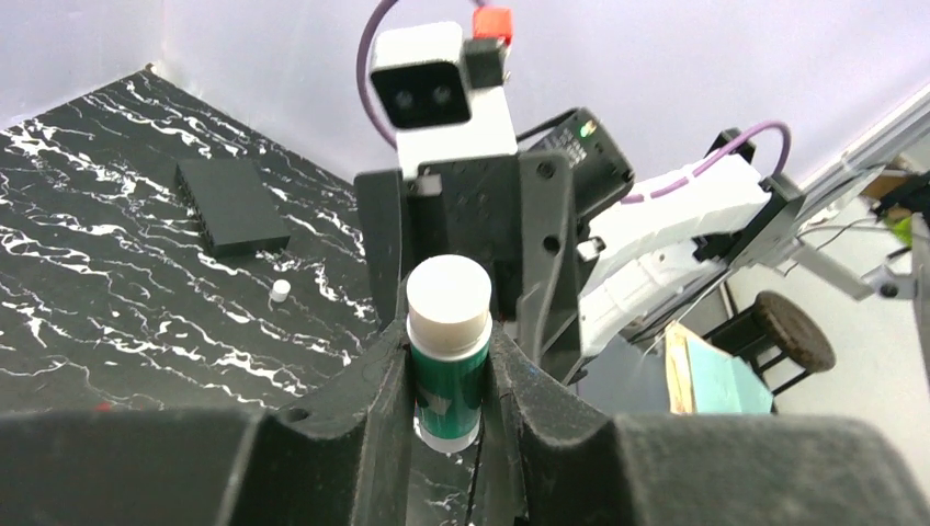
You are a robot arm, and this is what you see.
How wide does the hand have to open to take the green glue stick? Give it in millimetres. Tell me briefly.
Around 16 mm, I'd say.
